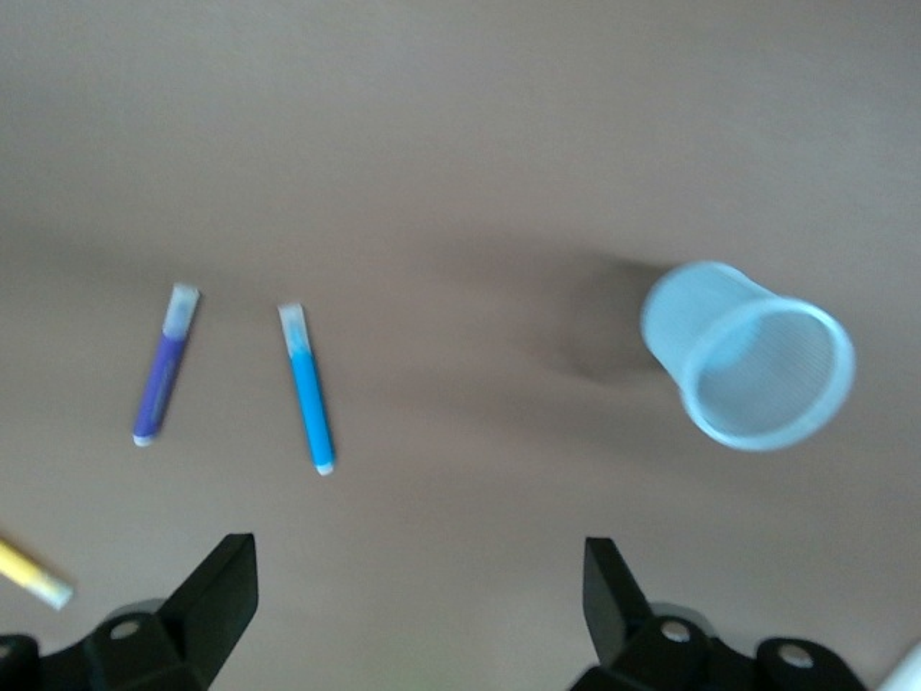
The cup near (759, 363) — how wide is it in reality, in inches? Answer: 3.3 inches or so.
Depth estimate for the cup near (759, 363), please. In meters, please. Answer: Looks like 0.375 meters.
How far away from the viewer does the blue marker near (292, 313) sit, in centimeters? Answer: Estimated at 38.9 centimeters.
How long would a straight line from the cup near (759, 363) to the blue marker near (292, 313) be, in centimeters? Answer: Roughly 32.2 centimeters in a straight line.
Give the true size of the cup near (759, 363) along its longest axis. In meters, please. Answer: It's 0.128 meters long.
